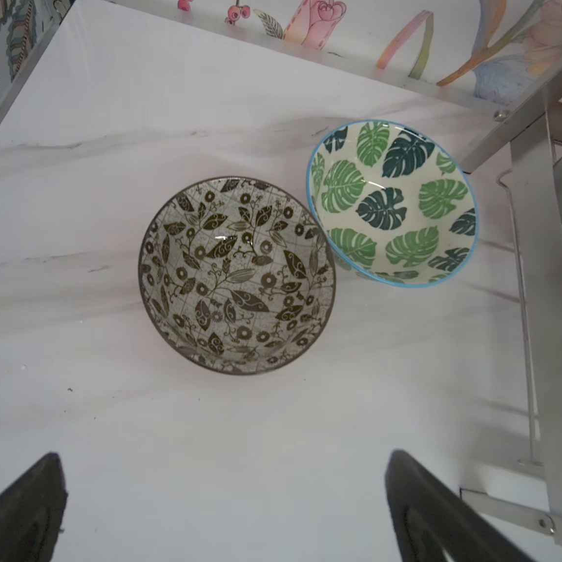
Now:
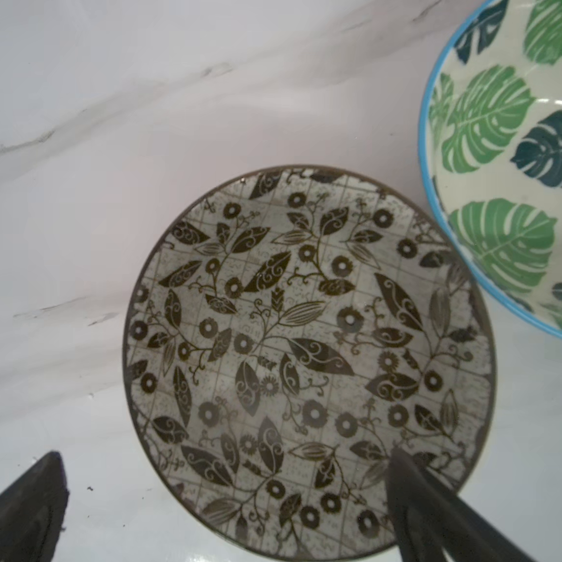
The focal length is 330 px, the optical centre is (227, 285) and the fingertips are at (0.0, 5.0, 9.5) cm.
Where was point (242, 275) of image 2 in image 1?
[206, 245]
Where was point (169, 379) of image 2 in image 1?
[158, 293]
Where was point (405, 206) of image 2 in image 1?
[299, 205]
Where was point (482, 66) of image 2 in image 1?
[339, 158]
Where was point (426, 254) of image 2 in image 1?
[308, 231]
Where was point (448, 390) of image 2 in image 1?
[315, 300]
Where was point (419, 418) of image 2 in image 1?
[302, 319]
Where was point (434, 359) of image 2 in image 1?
[311, 289]
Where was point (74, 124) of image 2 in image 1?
[97, 142]
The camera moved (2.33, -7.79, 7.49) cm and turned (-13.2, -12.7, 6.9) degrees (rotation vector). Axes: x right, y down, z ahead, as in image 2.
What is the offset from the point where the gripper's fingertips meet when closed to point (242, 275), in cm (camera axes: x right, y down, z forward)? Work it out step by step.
Match in image 1: (206, 245)
Lens distortion: small
Without the rotation = (206, 245) rotated by (13.2, 12.7, -6.9) degrees = (271, 162)
Disparity in y = 162 − 275 = -113 px
Pixels from centre = 162 − 285 = -123 px
Depth = (focal length × move down − pixels from centre × move ahead) ÷ disparity = (330 × (-7.79) − (-123) × 7.49) ÷ (-113) = (-2570.7 − (-921.27)) ÷ (-113) = -1649.43 ÷ (-113) = 14.6 cm
Right of the camera = (x − centre x) × depth ÷ focal length = (242 − 227) × 14.6 ÷ 330 = 0.7 cm
Down from the camera = (y − centre y) × depth ÷ focal length = (275 − 285) × 14.6 ÷ 330 = -0.4 cm
From the fingertips = (right, down, depth) − fingertips = (0.7, -0.4, 14.6) − (0.0, 5.0, 9.5) = (0.7, -5.4, 5.1) cm
Between the fingers? no
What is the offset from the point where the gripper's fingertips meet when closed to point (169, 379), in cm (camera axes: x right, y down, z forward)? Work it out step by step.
Match in image 1: (158, 293)
Lens distortion: small
Without the rotation = (158, 293) rotated by (13.2, 12.7, -6.9) degrees = (229, 220)
Disparity in y = 220 − 379 = -159 px
Pixels from centre = 220 − 285 = -65 px
Depth = (focal length × move down − pixels from centre × move ahead) ÷ disparity = (330 × (-7.79) − (-65) × 7.49) ÷ (-159) = (-2570.7 − (-486.85)) ÷ (-159) = -2083.85 ÷ (-159) = 13.1 cm
Right of the camera ≈ -2.3 cm
Down from the camera ≈ 3.5 cm
From the fingertips = (right, down, depth) − fingertips = (-2.3, 3.5, 13.1) − (0.0, 5.0, 9.5) = (-2.3, -1.5, 3.6) cm
Between the fingers? no
